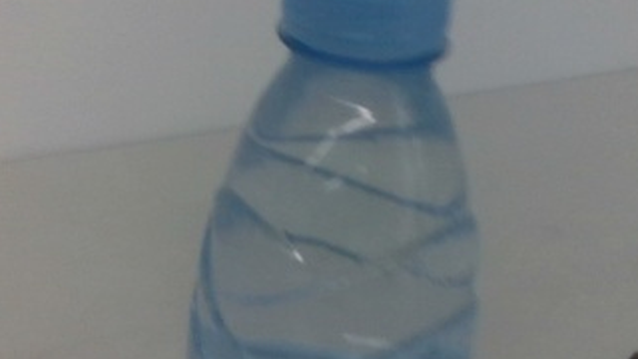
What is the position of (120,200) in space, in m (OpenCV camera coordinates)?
(-0.097, 0.010, 0.440)

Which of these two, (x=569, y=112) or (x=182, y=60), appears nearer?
(x=182, y=60)

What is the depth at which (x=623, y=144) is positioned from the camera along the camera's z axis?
54.1 centimetres

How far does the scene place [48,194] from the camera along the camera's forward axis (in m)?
0.439

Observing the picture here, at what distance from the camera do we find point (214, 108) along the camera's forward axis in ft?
1.509

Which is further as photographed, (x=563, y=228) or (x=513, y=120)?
(x=513, y=120)

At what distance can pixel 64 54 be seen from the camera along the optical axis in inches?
16.26

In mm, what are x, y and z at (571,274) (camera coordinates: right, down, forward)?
(116, 44, 416)

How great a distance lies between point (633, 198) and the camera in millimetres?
489

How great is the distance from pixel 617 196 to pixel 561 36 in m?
0.112

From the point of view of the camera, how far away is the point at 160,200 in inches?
17.46

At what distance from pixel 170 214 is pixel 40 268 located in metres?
0.072

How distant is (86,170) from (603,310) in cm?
25.9

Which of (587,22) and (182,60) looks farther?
(587,22)

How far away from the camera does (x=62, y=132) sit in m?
0.428

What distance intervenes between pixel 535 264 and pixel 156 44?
20.6cm

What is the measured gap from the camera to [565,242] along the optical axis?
0.442m
